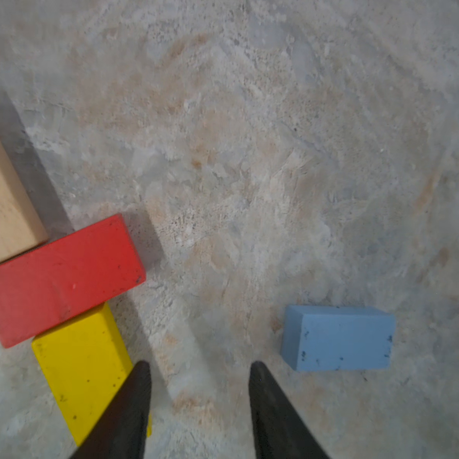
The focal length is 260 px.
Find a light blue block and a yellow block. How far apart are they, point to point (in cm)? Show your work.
Light blue block: at (332, 338), depth: about 13.8 cm
Yellow block: at (79, 351), depth: about 10.9 cm
Gap in the image plane: about 12.2 cm
Depth gap = 13.8 - 10.9 = 2.9 cm
Distance = sqrt(gap in the image plane^2 + depth gap^2) = sqrt(12.2^2 + 2.9^2) = 12.5 cm
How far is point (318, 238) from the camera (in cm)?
14.8
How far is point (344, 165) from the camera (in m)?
0.148
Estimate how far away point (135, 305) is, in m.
0.127
